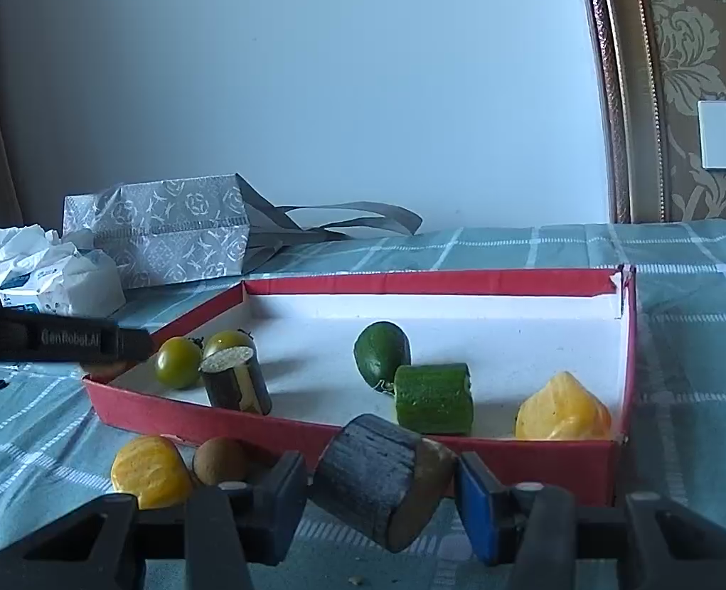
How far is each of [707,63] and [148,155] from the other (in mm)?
939

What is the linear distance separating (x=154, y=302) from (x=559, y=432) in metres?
0.501

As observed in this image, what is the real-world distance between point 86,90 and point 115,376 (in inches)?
34.46

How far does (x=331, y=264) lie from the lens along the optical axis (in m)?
0.581

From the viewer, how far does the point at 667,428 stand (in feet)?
0.698

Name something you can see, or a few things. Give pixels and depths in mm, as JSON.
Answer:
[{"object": "dark cut chunk", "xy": [377, 480], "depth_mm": 121}]

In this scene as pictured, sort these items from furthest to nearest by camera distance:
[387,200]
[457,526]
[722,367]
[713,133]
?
[387,200] > [713,133] > [722,367] > [457,526]

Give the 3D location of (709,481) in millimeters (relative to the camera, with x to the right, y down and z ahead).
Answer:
(142, 74, 174)

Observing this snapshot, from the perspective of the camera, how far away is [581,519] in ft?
0.269

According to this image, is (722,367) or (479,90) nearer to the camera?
(722,367)

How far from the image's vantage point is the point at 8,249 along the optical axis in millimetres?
518

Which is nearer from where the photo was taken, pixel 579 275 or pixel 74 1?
pixel 579 275

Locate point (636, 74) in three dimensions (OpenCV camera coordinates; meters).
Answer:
(0.332, -0.278, 0.553)

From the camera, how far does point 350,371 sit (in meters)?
0.326

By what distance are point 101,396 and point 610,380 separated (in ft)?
0.979

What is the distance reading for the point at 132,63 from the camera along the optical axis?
88.4 cm

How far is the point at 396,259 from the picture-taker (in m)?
0.557

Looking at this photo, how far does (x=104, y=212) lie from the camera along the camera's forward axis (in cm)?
60.8
